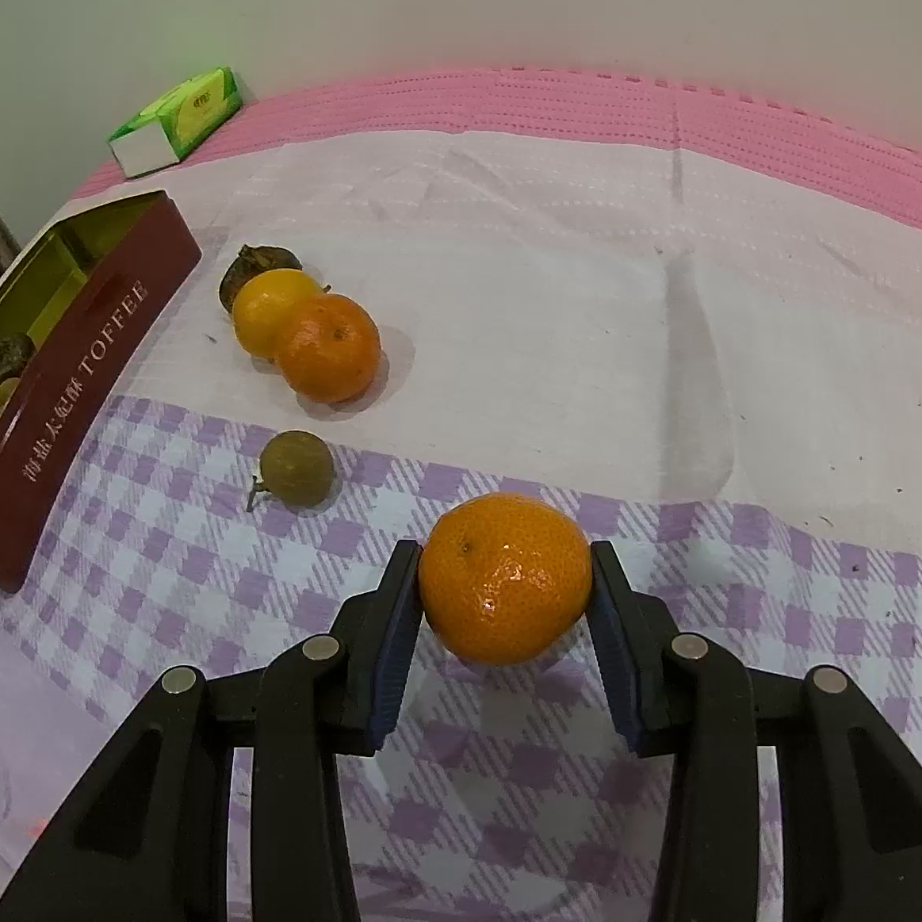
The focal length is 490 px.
If you crop this photo from the bottom edge upward, is the dark fruit seen at 252,263 the last of the two to be cut away, compared with the orange seen at 506,578?
=> yes
From the camera's view, a person staring at the dark fruit seen at 252,263 hears 'look at the orange seen at 506,578'. Which way do they turn, left or right?
=> right
Would swinging the camera left bring the dark fruit seen at 252,263 closer to the middle of the image?
=> yes
Which side of the small green-brown fruit seen at 296,467 needs a block so the orange seen at 506,578 can't slide sideways into it, right or left, from the camera's view?
=> right
